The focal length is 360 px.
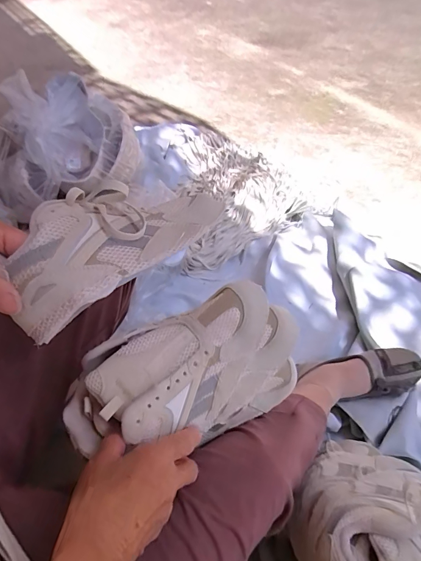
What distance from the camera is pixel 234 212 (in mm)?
1062

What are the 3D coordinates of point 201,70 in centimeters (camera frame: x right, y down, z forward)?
(-5.0, -113.4, 196.6)

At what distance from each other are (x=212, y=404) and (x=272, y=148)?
1263 mm

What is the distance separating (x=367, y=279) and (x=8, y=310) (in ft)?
2.74

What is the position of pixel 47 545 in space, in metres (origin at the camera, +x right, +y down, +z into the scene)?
(-0.139, 0.226, 0.302)

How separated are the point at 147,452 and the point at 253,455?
0.12 metres

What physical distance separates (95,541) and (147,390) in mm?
121

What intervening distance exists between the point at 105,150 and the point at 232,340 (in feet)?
2.07

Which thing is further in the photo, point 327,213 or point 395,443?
point 327,213

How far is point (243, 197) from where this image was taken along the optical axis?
1.12 meters

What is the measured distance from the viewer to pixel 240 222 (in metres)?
1.05

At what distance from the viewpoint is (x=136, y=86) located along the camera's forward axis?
1.83m

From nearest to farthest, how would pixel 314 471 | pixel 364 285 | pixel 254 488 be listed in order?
pixel 254 488, pixel 314 471, pixel 364 285

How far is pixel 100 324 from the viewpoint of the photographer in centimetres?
43.8

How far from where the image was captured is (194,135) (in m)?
1.38

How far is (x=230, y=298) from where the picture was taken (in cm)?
37.9

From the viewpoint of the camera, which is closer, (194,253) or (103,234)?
(103,234)

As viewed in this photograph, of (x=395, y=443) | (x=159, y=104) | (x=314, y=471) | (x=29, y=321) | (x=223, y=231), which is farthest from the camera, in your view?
(x=159, y=104)

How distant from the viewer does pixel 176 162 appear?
126.9 centimetres

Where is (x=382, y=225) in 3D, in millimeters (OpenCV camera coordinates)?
(500, -161, 1101)

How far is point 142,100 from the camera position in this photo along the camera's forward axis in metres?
1.68

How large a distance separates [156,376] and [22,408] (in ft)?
0.52

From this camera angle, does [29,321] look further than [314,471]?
No
